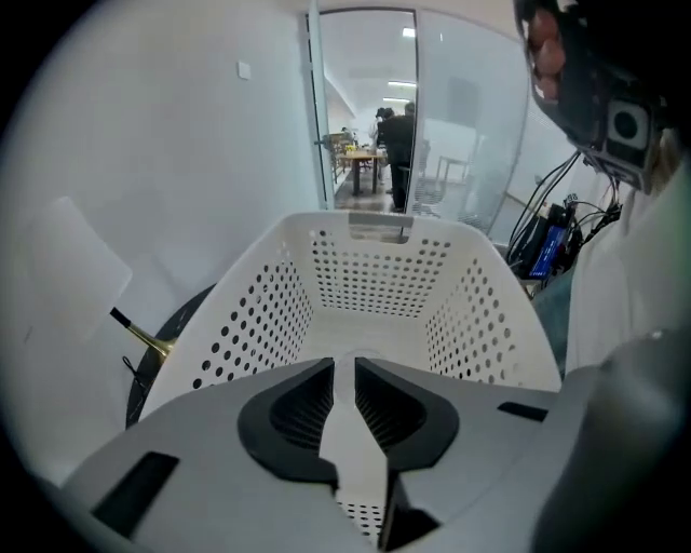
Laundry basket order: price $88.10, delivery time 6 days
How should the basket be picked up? Grip it by the rim or handle opening.
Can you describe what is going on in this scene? A gripper is held over an empty basket with holes in its sides, next to a plain wall. Someone's hand and a dark device are at the upper right, above a tangle of cables. Through an open doorway, a person in dark clothes can be seen near a table in a brightly lit room.
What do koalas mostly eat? Koalas mostly eat eucalyptus leaves.
Please tell me the depth of pixel (358, 348) as seen from the camera. I need it in m. 0.278m.
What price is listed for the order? The listed price is $88.10.
camera distance: pixel (306, 339) less than the basket at (374, 270)? Reply YES or NO. NO.
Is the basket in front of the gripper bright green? No, it's white.
At what distance from the camera does pixel (341, 293) appear (m)? 0.287m.
